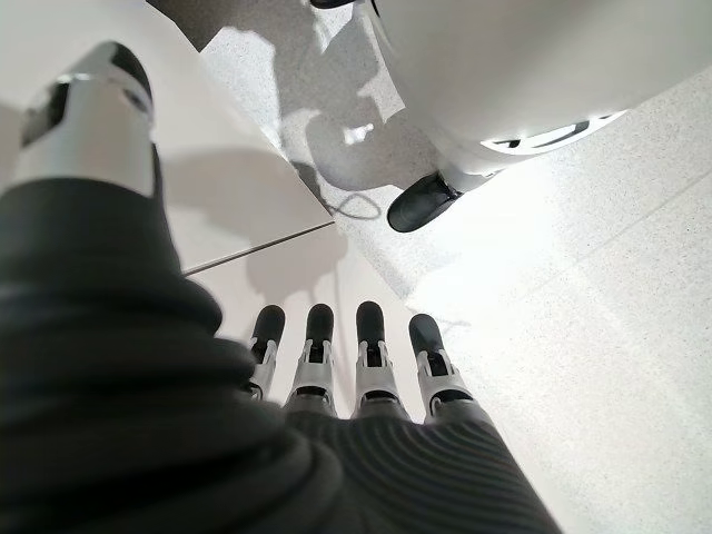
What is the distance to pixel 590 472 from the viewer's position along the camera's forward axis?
0.63 m

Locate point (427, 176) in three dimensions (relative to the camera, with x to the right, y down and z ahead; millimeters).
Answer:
(157, -116, 577)

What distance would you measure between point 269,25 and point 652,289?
2.485ft

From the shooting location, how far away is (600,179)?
0.58 metres

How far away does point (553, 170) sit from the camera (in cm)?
58.9

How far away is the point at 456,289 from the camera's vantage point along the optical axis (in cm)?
63.9

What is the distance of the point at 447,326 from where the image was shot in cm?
65.0

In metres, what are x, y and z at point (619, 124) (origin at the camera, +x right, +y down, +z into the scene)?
(0.452, -0.193, 0.567)

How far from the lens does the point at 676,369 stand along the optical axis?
59.7 centimetres

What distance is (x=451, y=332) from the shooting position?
0.65 metres

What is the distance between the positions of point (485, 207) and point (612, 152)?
0.20 m

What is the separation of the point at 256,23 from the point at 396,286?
1.657ft

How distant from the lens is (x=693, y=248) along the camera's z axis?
57.0 centimetres

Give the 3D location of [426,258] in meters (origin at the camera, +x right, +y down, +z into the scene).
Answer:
(0.173, 0.022, 0.639)

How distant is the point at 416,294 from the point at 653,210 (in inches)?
15.40

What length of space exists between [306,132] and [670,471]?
84.6cm

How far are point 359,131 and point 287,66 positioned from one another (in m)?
0.16

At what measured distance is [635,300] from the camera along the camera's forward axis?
59.5 cm
